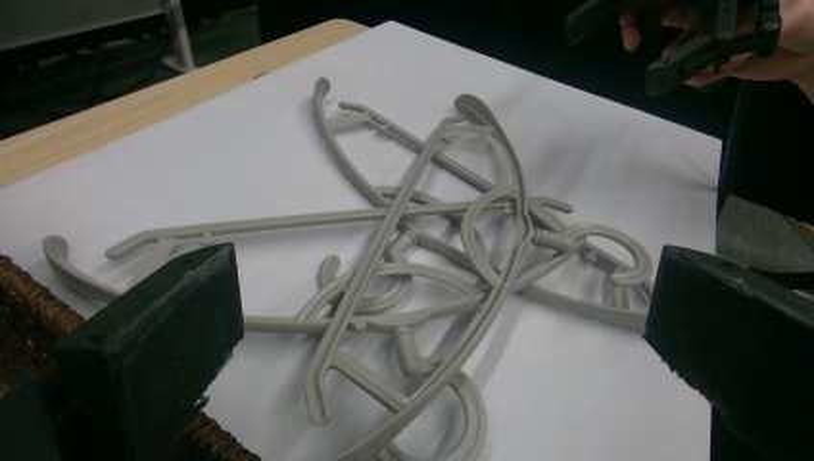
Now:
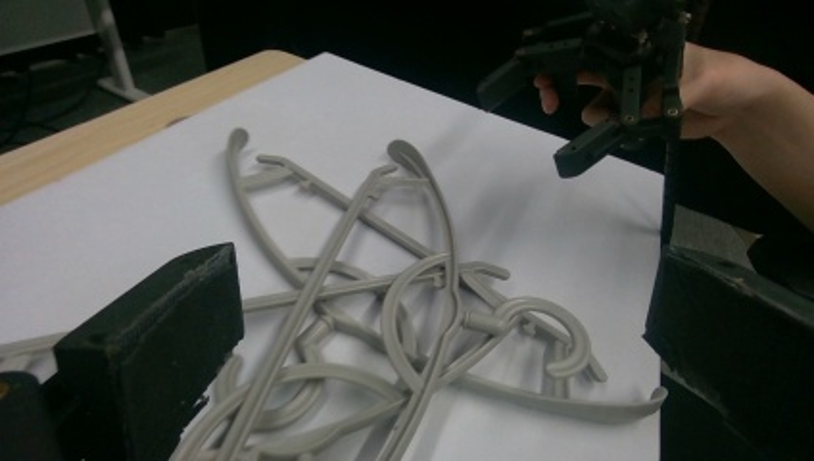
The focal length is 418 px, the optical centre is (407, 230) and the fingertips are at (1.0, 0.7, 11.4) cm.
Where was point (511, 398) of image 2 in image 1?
[575, 309]
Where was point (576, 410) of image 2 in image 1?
[635, 319]
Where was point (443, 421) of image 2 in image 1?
[514, 322]
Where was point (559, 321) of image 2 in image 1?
[622, 245]
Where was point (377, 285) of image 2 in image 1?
[454, 208]
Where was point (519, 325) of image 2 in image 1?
[581, 252]
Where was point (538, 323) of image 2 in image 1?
[599, 252]
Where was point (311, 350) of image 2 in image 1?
[399, 257]
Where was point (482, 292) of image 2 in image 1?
[549, 221]
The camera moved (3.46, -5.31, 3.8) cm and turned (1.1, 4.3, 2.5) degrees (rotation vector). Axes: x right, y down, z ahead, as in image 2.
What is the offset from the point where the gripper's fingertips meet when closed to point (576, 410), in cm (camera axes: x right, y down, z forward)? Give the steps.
Same point in image 1: (635, 319)
Lens distortion: small
Without the rotation = (635, 319) rotated by (-1.1, -4.3, -2.5) degrees = (600, 315)
Parallax in y = 315 - 410 = -95 px
Pixels from centre = 315 - 230 = 85 px
Depth = (focal length · move down - pixels from centre · move ahead) / parallax = (418 · (-5.31) - 85 · 3.8) / (-95) = (-2219.58 - 323) / (-95) = -2542.58 / (-95) = 26.8 cm
Right of the camera = (x - centre x) · depth / focal length = (576 - 407) · 26.8 / 418 = 10.8 cm
Down from the camera = (y - centre y) · depth / focal length = (410 - 230) · 26.8 / 418 = 11.5 cm
Offset = (right, down, depth) - fingertips = (10.8, 11.5, 26.8) - (1.0, 0.7, 11.4) = (9.8, 10.8, 15.4) cm
Would closing now pinch that exact spot? no
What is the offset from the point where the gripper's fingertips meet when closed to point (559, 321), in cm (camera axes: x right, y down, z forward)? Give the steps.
Same point in image 1: (622, 245)
Lens distortion: small
Without the rotation = (622, 245) rotated by (-1.1, -4.3, -2.5) degrees = (584, 244)
Parallax in y = 244 - 321 = -77 px
Pixels from centre = 244 - 230 = 14 px
Depth = (focal length · move down - pixels from centre · move ahead) / parallax = (418 · (-5.31) - 14 · 3.8) / (-77) = (-2219.58 - 53.2) / (-77) = -2272.78 / (-77) = 29.5 cm
Right of the camera = (x - centre x) · depth / focal length = (559 - 407) · 29.5 / 418 = 10.7 cm
Down from the camera = (y - centre y) · depth / focal length = (321 - 230) · 29.5 / 418 = 6.4 cm
Offset = (right, down, depth) - fingertips = (10.7, 6.4, 29.5) - (1.0, 0.7, 11.4) = (9.7, 5.7, 18.1) cm
Would closing now pinch that exact spot? no
